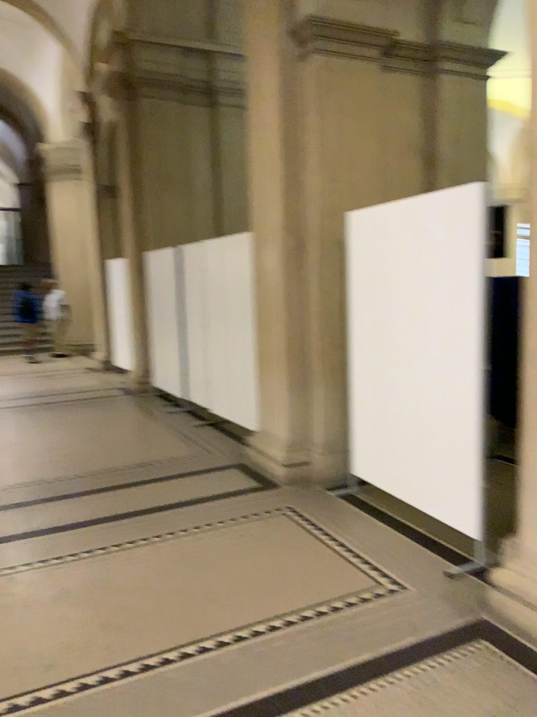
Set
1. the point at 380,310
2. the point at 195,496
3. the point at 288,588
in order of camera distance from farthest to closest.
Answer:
the point at 195,496 → the point at 380,310 → the point at 288,588

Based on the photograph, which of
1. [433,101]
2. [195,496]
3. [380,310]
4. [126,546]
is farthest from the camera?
[433,101]

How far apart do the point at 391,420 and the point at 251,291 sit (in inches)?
62.2

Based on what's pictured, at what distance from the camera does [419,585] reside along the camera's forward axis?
2.88 m

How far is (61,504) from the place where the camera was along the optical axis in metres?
4.07

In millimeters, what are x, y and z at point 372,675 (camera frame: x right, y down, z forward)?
(389, 1209, 2258)

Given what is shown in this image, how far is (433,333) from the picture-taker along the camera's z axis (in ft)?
10.5

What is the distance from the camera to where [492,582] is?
2.61m

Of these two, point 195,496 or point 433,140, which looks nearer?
point 195,496

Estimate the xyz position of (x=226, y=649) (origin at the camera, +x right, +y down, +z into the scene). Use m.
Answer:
(-0.18, 1.20, 2.43)

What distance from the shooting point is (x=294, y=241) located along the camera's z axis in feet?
14.1

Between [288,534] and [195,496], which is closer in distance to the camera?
[288,534]

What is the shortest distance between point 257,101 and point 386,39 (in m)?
1.04

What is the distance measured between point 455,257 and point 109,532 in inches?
99.9

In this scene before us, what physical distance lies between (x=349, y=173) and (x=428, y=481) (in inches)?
88.7

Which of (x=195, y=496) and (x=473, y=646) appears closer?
(x=473, y=646)

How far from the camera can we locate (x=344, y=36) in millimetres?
4129

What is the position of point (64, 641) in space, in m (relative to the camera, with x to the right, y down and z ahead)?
(-0.87, 1.20, 2.51)

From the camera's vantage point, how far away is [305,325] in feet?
14.3

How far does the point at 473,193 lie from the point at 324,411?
1.97 meters

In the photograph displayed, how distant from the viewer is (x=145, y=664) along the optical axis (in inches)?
92.7

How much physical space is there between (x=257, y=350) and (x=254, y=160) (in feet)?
4.64

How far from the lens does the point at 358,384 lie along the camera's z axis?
394cm
